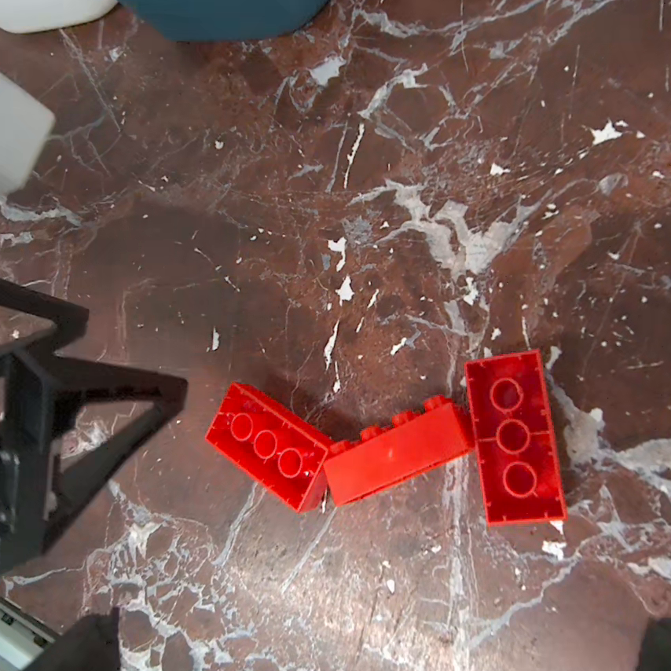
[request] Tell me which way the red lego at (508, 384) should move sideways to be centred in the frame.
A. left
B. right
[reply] A. left
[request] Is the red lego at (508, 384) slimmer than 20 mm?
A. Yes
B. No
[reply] B. No
